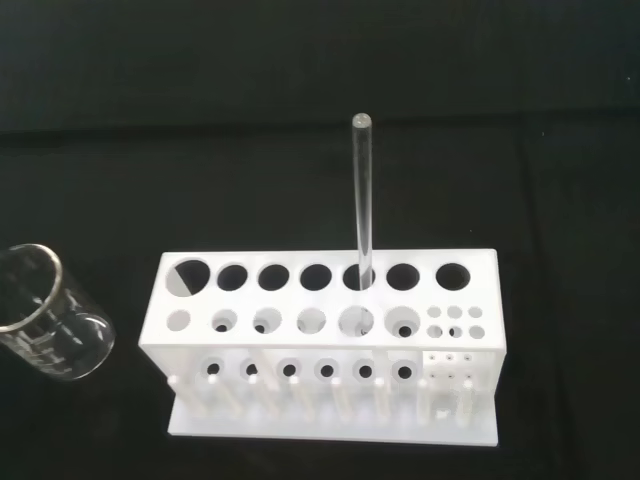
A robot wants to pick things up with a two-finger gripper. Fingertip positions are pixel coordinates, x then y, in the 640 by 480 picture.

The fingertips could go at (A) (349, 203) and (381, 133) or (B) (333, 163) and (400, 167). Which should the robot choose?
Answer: B

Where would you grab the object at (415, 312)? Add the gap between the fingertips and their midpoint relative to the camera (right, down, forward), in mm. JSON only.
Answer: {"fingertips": [[320, 163], [414, 170]], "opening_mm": 43, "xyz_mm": [20, -33, 276]}

